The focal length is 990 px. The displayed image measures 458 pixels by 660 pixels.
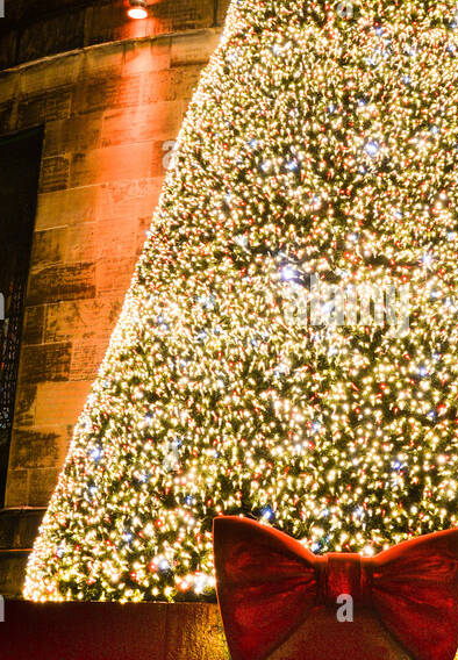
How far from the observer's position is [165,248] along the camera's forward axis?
7940mm

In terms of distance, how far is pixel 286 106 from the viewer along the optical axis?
785 centimetres

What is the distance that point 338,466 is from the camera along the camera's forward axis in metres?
6.79

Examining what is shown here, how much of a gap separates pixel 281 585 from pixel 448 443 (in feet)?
5.00

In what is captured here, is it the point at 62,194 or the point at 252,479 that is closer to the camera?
the point at 252,479

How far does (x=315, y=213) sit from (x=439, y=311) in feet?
4.01

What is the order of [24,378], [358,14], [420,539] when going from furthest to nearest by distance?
[24,378] > [358,14] > [420,539]

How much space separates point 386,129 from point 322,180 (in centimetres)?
64

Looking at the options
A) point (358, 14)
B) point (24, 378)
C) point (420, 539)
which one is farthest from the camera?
point (24, 378)

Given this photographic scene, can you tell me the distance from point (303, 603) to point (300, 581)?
0.15 meters

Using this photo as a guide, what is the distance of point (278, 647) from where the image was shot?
21.8ft

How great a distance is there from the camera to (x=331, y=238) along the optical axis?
730 cm

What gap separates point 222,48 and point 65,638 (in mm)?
4823

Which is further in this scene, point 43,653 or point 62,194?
point 62,194

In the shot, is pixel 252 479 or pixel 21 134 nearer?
pixel 252 479

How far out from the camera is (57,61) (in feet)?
43.7

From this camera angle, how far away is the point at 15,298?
1348 centimetres

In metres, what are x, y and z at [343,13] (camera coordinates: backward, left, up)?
(-8.03, -0.94, 2.56)

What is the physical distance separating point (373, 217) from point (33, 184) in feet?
24.8

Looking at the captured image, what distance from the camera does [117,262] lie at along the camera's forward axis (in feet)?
39.0

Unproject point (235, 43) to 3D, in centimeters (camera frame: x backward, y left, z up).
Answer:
(-833, -7, 238)

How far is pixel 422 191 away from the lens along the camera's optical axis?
7411 millimetres

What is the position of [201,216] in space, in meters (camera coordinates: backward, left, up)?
(-7.90, 0.20, 0.89)
